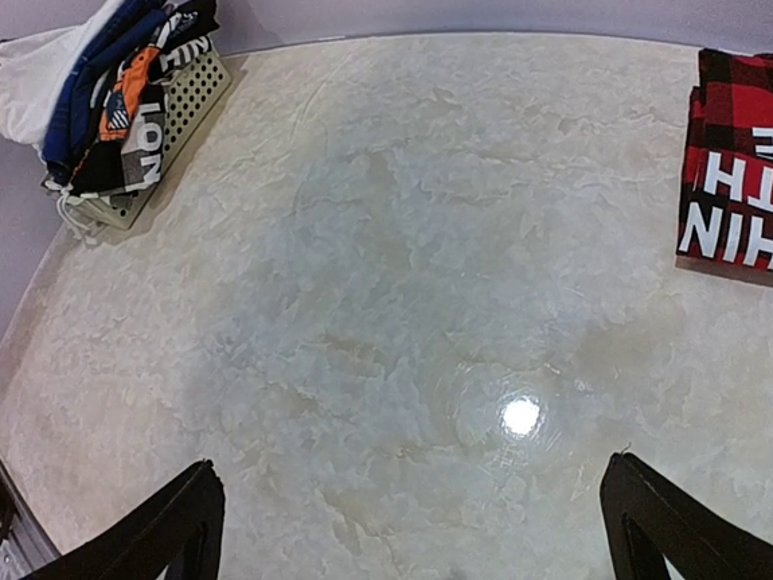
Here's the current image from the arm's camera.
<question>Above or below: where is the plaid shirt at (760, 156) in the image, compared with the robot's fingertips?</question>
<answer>Above.</answer>
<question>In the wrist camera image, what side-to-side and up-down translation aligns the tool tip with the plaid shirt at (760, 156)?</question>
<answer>25.2cm right, 4.4cm up.</answer>
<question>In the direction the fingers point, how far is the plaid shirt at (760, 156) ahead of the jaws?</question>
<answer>19.8cm.</answer>
